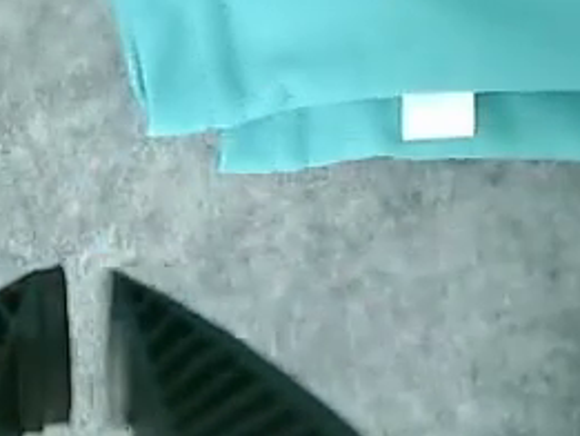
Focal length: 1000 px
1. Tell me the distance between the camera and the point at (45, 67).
200 mm.
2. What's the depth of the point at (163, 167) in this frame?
212 mm.
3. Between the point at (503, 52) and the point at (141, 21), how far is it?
74 mm.
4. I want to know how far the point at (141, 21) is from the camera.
193 mm.
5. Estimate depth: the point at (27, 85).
201 mm.
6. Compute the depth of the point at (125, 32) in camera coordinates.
194 mm.
